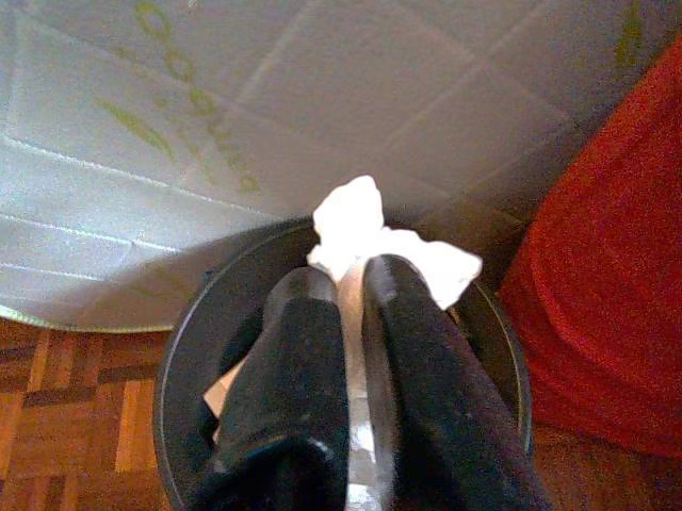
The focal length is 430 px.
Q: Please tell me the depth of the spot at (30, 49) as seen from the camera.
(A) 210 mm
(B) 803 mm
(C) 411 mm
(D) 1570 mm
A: A
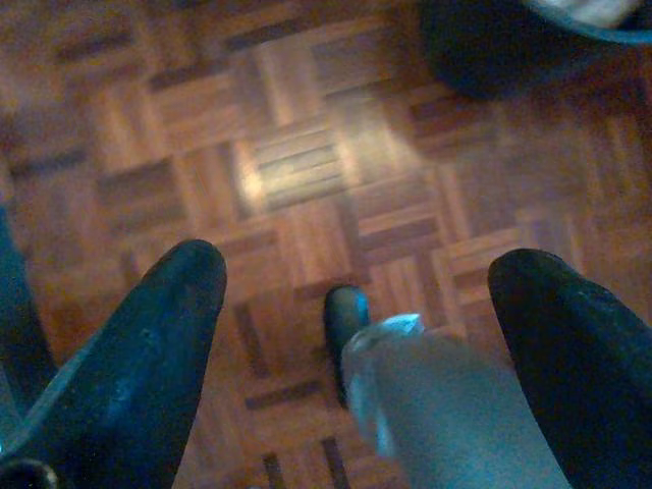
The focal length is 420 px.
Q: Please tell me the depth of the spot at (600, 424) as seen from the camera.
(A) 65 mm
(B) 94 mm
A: A
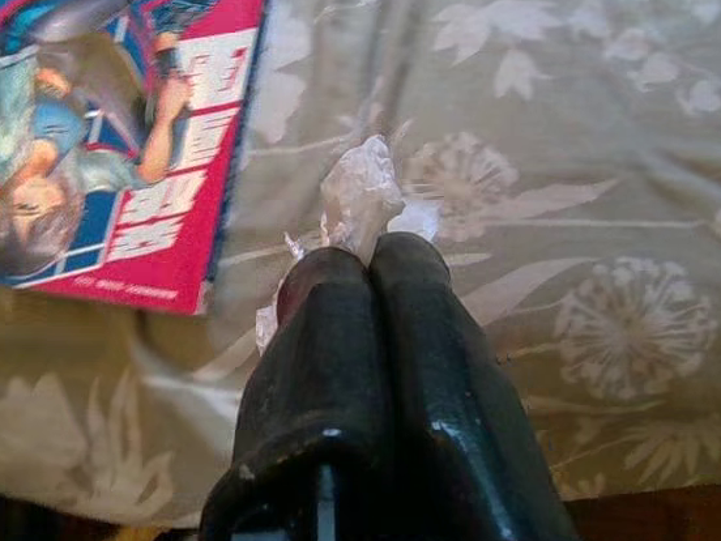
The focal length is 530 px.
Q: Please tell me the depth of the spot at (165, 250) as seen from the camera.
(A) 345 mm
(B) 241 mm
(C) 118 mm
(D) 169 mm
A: B
